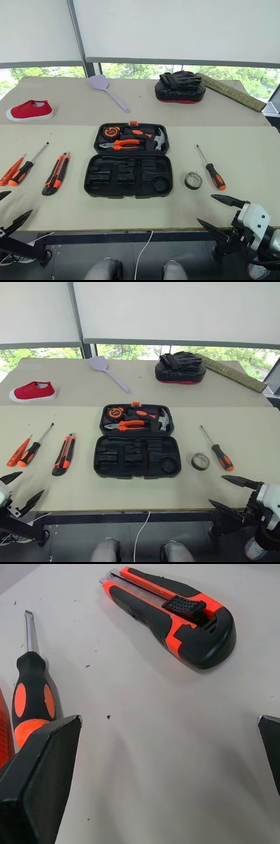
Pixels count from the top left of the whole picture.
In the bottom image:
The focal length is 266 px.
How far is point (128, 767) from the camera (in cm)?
12.5
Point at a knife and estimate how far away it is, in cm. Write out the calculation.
Location: (170, 613)
Edge pixels: (152, 633), (190, 586)
Span in the image = sqrt((190 - 152)**2 + (633 - 586)**2) = 60 px
Physical span ~ 3.6 cm
Depth = focal length * physical span / span in the image = 266 * 3.6 / 60 = 16.0 cm
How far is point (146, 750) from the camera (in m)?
0.127
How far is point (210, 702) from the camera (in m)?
0.127
